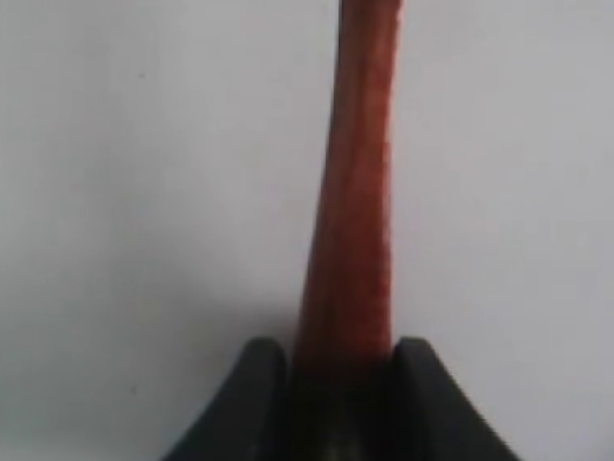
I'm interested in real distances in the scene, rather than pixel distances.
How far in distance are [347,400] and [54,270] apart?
0.168ft

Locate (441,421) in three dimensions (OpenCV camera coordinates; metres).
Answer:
(0.015, 0.022, 0.092)

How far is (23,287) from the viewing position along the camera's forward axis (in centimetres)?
12.5

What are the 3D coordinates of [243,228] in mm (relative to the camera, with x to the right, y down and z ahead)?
(-10, 0, 124)

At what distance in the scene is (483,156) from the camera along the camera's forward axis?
4.78 inches

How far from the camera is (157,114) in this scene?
120 mm

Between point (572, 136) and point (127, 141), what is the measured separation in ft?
0.223

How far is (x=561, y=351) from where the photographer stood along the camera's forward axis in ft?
0.421

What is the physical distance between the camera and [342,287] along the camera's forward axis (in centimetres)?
10.2

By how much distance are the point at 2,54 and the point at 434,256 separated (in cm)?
7.1

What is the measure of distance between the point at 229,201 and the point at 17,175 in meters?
0.032

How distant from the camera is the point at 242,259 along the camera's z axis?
0.409 feet

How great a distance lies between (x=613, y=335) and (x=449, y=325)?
2.6cm

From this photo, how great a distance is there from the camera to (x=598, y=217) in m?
0.124

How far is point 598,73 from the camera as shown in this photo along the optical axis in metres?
0.119

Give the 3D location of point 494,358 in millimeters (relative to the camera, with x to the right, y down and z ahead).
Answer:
(30, 20, 128)

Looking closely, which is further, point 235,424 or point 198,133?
point 198,133

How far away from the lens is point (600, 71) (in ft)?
0.390

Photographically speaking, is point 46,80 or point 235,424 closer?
point 235,424

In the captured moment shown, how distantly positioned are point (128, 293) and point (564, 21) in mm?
78
